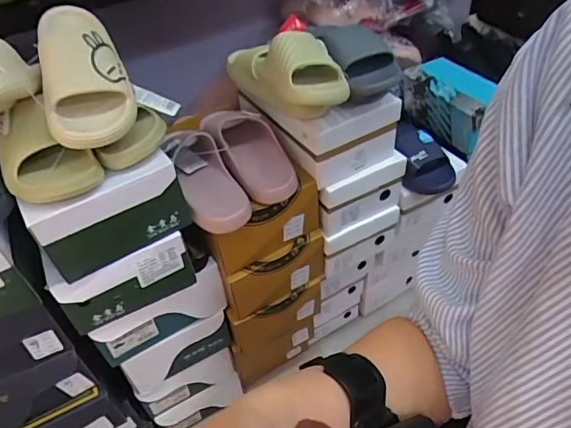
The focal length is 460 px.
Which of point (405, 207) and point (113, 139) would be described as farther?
point (405, 207)

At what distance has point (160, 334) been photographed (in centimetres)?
81.3

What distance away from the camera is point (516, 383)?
0.253m

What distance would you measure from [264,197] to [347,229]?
21.4 centimetres

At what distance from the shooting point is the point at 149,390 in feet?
2.927

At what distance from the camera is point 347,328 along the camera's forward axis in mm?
1238

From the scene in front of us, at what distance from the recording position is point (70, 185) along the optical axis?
1.818ft

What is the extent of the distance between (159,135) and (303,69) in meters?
0.220

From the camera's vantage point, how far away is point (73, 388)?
755 mm

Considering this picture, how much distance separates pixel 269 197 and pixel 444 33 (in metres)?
0.819

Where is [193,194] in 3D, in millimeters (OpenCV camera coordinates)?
(-145, -30, 723)

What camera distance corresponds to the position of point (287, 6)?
1291mm

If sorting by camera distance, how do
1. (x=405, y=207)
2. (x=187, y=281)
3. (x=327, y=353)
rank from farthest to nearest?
1. (x=327, y=353)
2. (x=405, y=207)
3. (x=187, y=281)

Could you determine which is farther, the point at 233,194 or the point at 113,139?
the point at 233,194

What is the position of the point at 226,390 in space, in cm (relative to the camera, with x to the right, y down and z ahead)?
(-13.5, 40.2, 103.2)

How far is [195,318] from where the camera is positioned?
836 millimetres

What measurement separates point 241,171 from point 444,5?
0.933 metres

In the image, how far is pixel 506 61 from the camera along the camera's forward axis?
1.139m

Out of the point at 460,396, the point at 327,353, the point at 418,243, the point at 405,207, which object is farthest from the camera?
the point at 327,353

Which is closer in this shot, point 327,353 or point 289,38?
point 289,38

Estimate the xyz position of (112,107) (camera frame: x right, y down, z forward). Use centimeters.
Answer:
(-21.3, -13.1, 56.8)

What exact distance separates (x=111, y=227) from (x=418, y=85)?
0.766m

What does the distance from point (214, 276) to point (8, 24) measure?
514mm
